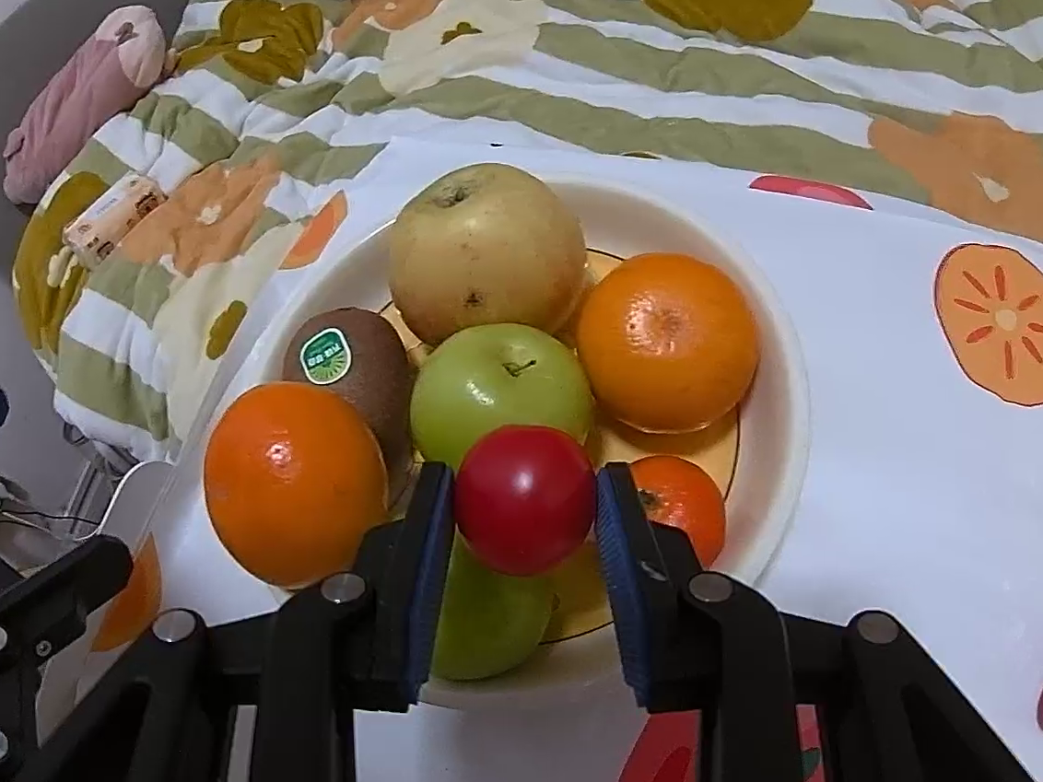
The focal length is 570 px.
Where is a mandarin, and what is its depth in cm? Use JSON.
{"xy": [663, 332], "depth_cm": 15.8}
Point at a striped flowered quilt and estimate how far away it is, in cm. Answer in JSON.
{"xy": [966, 87], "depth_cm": 45.6}
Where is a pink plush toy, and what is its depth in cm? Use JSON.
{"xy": [121, 58], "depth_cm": 65.8}
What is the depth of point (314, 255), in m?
0.282
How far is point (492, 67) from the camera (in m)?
0.659
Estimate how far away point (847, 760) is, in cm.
4.8
